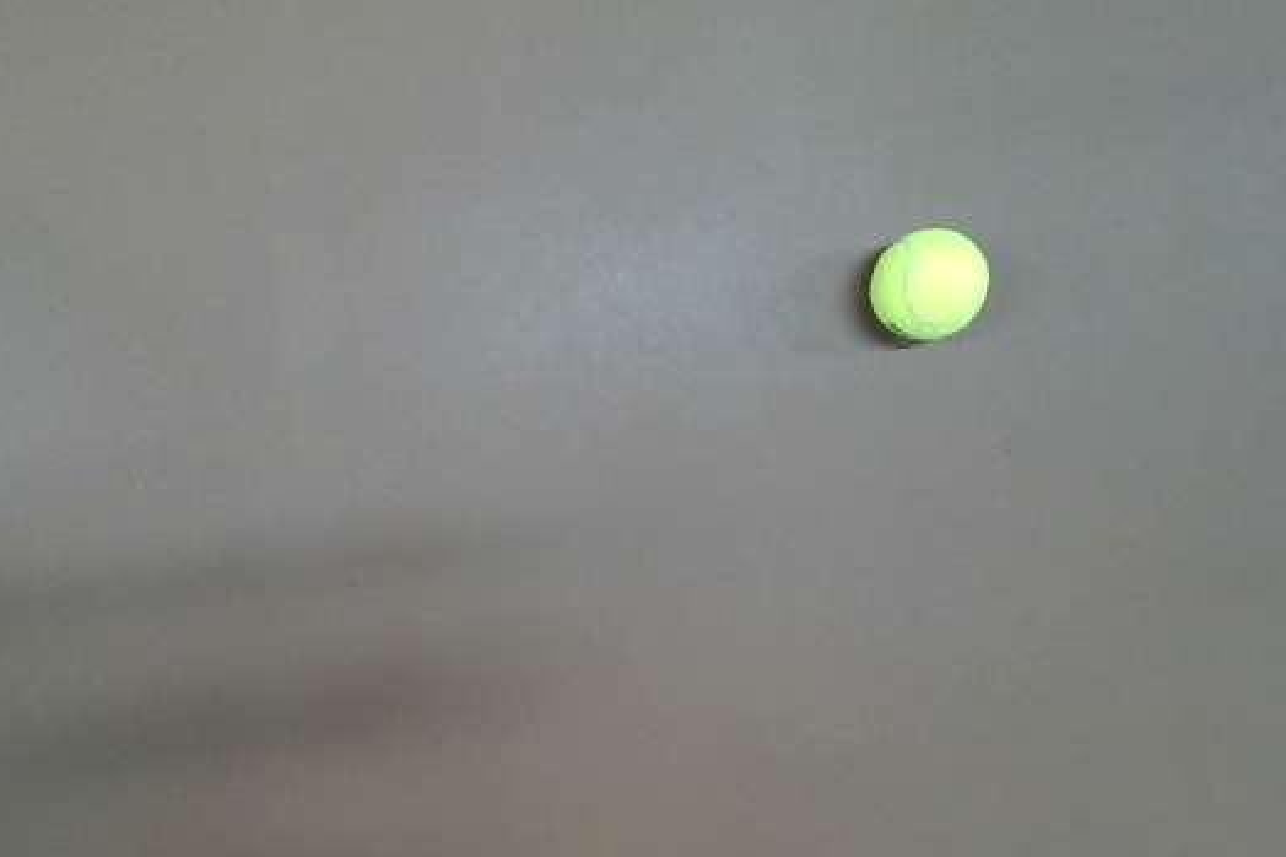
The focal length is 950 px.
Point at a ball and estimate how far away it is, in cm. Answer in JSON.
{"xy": [928, 276], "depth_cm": 56.3}
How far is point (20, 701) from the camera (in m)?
0.66
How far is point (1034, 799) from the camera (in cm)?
67.9
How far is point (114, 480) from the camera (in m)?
0.63
